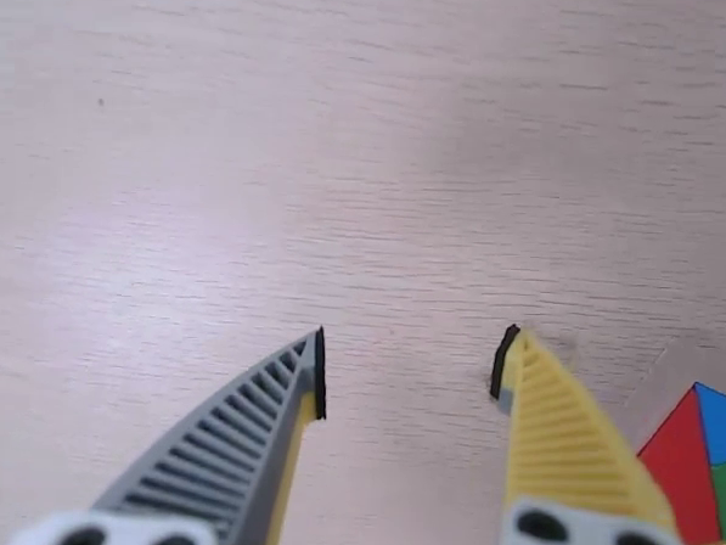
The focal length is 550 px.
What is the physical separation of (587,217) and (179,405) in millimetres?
151

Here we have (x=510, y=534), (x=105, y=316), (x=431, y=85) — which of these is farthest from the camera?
(x=105, y=316)

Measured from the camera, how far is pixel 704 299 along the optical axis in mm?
181

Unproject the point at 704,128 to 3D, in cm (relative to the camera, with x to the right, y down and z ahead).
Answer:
(10.0, -4.2, 16.4)

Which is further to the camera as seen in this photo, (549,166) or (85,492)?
(85,492)

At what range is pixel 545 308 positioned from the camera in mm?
181

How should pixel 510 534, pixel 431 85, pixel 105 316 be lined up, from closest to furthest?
pixel 510 534 → pixel 431 85 → pixel 105 316

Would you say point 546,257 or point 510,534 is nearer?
point 510,534

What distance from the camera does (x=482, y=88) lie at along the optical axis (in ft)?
0.534

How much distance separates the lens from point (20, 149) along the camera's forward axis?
0.171 m

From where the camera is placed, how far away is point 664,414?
193 millimetres

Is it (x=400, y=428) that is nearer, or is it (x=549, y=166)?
(x=549, y=166)

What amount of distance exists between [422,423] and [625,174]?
105 millimetres

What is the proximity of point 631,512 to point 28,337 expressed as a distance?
0.191 m

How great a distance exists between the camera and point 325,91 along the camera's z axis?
164mm

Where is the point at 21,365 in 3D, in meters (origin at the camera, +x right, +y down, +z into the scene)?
(-0.122, 0.033, 0.196)

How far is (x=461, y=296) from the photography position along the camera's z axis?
18.0 centimetres

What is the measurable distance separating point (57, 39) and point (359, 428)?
0.513 feet

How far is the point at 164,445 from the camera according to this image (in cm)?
9.0

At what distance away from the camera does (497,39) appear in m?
0.159

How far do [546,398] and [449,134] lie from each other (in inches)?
3.50

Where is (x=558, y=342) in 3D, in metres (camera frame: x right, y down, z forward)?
(0.065, 0.023, 0.185)

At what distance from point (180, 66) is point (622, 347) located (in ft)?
0.542
